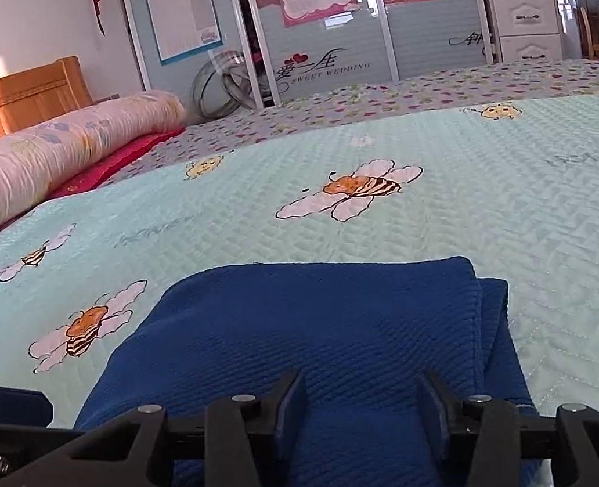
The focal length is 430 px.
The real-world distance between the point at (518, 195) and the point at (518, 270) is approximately 5 in.
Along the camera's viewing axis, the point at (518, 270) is 10 in out.
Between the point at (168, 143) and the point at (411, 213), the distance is 50 in.
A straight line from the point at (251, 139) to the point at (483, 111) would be 22 in long.
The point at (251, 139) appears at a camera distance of 41 in.
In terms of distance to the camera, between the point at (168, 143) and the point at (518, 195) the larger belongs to the point at (168, 143).
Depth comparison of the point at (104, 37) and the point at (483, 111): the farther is the point at (104, 37).
